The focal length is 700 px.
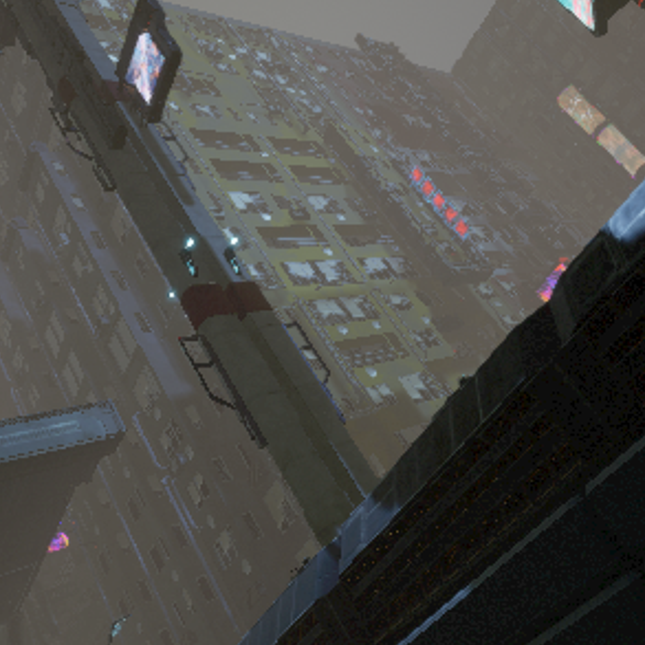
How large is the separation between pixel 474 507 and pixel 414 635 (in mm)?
2033

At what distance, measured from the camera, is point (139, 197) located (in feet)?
66.9

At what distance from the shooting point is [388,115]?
64190 mm

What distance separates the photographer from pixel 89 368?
136 feet

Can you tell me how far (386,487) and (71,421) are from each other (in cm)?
2102

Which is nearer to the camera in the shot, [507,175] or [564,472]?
[564,472]

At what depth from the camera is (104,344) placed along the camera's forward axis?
38853mm

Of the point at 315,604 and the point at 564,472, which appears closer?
the point at 564,472

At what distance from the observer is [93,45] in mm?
24864

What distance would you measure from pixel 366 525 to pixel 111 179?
1377 centimetres

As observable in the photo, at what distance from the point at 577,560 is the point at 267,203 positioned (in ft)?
126

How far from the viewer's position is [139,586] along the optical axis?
40.5 meters

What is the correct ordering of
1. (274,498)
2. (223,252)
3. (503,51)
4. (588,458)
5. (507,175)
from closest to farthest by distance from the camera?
(588,458) < (223,252) < (274,498) < (507,175) < (503,51)

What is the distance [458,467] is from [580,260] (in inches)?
126

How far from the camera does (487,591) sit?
27.4ft

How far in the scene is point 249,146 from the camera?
47.9 m

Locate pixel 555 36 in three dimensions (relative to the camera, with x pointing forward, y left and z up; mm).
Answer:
(69620, -24173, 29444)

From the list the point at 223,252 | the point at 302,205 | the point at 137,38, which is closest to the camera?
the point at 223,252

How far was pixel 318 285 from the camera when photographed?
40656 mm

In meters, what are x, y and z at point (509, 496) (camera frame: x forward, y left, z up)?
(8.68, -2.40, -2.20)

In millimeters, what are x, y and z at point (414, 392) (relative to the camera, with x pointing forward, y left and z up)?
(37891, -5212, -3790)

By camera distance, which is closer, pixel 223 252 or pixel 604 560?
pixel 604 560

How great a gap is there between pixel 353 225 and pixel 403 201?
482cm
